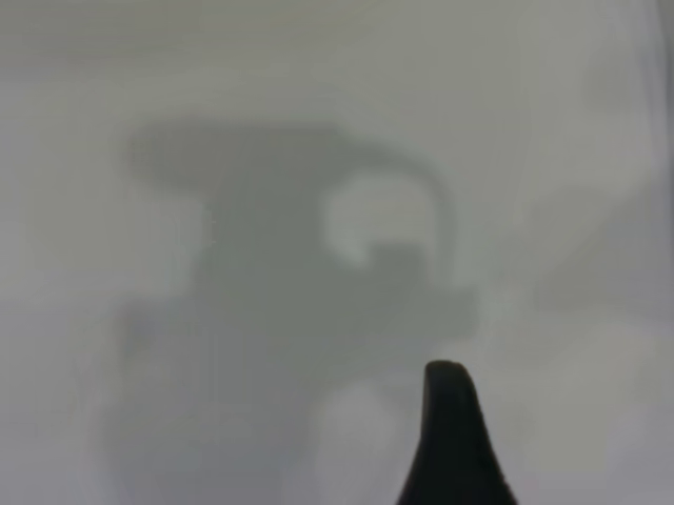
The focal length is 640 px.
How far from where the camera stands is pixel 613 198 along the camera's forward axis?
27.5 centimetres

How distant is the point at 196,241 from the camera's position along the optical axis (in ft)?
0.837

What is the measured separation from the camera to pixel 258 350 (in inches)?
10.33

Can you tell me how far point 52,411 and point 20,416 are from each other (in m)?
0.012

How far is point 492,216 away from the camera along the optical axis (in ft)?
0.885

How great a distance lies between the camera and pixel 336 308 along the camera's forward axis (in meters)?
0.265

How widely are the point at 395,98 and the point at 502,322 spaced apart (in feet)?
0.342

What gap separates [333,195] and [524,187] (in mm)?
81

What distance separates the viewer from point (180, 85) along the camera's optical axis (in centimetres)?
24.9

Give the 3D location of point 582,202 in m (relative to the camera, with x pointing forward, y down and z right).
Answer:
(0.274, -0.024, 0.101)

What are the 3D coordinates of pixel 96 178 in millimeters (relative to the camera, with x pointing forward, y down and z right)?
(248, -31, -95)

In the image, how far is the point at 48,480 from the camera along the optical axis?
0.256 meters

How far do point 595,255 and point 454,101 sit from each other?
0.291 feet

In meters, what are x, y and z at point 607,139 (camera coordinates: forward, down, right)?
(0.272, -0.051, 0.110)

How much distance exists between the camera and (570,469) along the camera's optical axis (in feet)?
0.940

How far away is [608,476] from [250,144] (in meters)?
0.212

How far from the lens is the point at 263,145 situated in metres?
0.255

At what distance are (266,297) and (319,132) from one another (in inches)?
2.75
